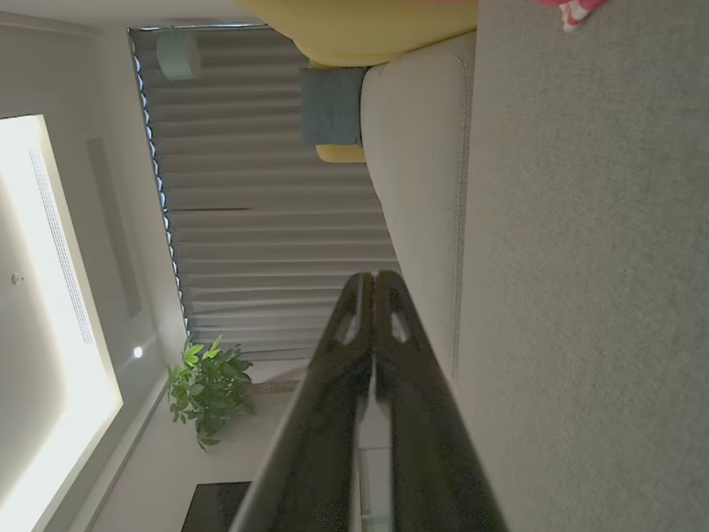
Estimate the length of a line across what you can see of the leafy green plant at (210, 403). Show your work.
Actual size ≈ 77.2 cm
Edges: (206, 345), (214, 444)
Apparent size = √((214 - 206)² + (444 - 345)²) = 99 px
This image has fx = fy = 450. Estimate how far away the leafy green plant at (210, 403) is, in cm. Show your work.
Depth = focal length × actual size / apparent size = 450 × 77.2 / 99 = 350.9 cm
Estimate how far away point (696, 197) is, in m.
0.142
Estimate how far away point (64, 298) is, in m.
3.266
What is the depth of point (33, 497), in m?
2.792
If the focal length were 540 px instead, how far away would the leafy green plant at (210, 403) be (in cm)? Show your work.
Depth = focal length × actual size / apparent size = 540 × 77.2 / 99 = 421.1 cm
